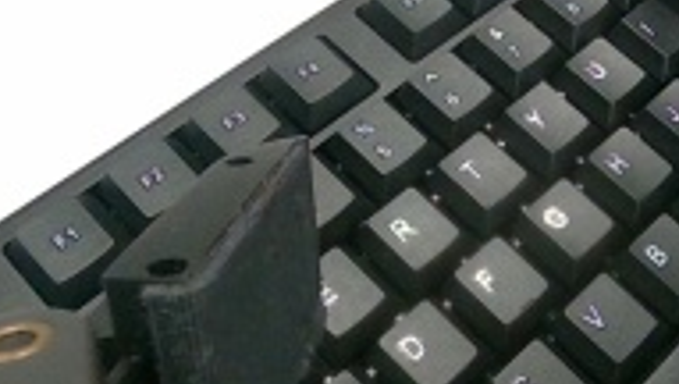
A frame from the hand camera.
### Is it the case that the letter keys at (x=495, y=282) is closer to the camera than the point at (x=225, y=225)? Yes or no?
no

### So how far is the point at (x=23, y=257) from the letter keys at (x=495, y=282)? Give it in mm.
It comes to 85 mm.

### Distance of the point at (x=527, y=76) from the lens? Give it in mm.
The camera is 165 mm from the point at (x=527, y=76).

### Depth to the point at (x=23, y=257), please. Give it in mm.
Depth: 152 mm.

